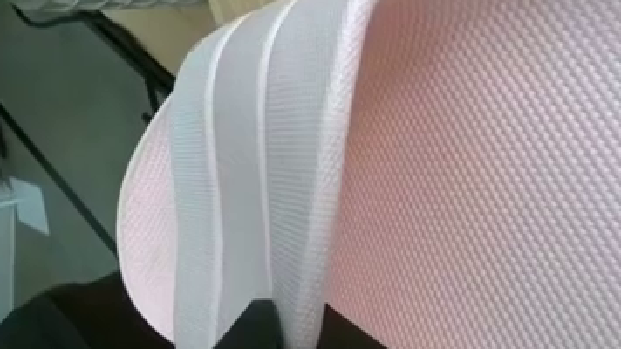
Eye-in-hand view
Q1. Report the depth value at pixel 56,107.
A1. 252.6 cm

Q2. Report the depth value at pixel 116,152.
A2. 230.2 cm

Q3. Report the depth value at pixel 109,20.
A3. 49.5 cm

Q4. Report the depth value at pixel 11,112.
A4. 287.8 cm

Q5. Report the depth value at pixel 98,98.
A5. 227.3 cm

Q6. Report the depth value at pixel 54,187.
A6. 276.7 cm

